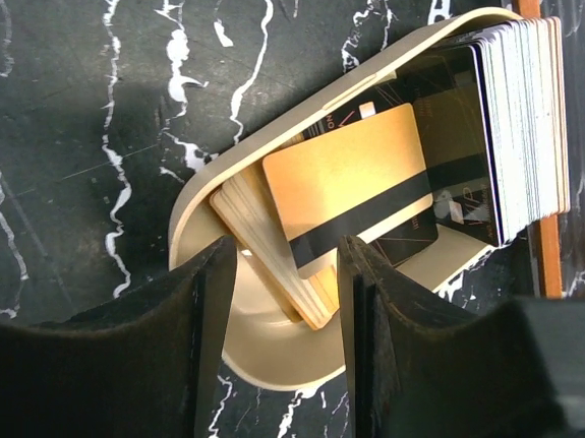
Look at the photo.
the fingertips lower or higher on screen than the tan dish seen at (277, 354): higher
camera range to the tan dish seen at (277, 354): 0.179 meters
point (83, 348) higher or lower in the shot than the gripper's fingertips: lower
